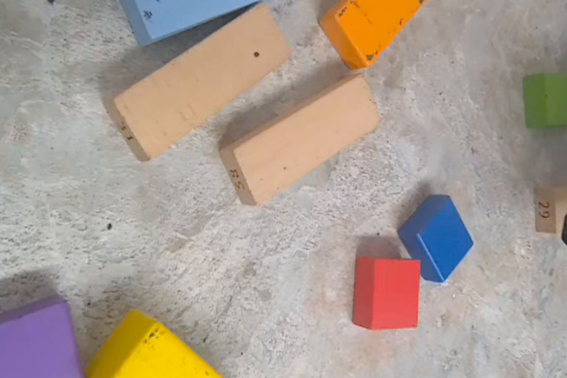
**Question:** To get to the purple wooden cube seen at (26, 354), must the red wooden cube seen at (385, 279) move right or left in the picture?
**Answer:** Left

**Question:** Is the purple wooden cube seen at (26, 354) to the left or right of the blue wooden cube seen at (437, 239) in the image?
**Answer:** Left

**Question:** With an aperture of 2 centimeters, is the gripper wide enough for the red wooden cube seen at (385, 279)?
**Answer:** No

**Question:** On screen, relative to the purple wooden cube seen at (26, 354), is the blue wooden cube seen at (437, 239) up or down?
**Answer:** Up

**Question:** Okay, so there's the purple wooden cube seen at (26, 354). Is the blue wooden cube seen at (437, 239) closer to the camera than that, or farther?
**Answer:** Farther

